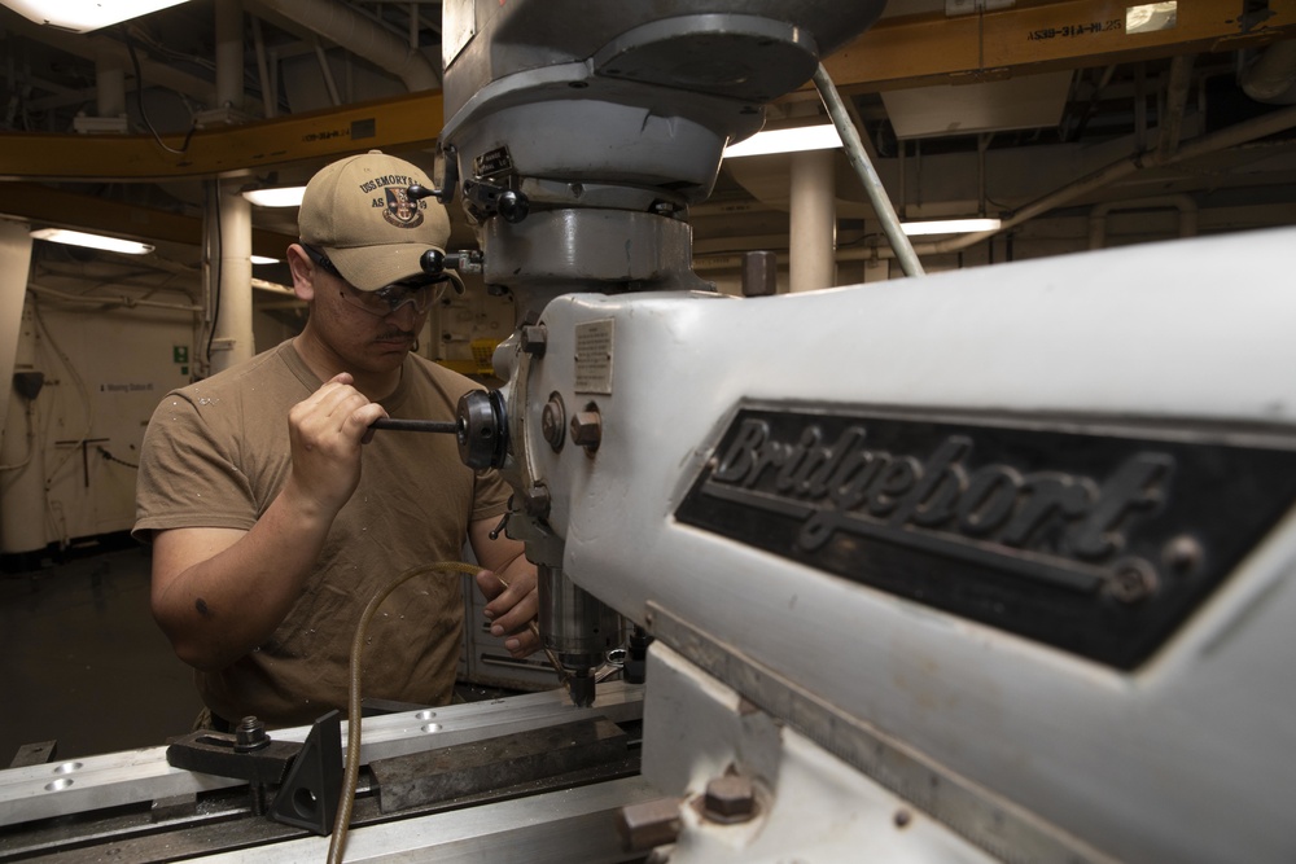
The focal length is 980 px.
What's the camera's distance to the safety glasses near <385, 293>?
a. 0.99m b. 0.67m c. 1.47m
c
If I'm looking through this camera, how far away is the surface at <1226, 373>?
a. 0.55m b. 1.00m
a
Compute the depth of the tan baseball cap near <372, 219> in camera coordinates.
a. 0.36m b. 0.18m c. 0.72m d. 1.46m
d
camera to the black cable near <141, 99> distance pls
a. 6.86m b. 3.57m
b
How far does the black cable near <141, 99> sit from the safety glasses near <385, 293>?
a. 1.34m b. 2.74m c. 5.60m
b
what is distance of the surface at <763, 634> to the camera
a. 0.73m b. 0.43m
a
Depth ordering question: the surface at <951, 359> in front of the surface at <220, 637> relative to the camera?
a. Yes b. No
a
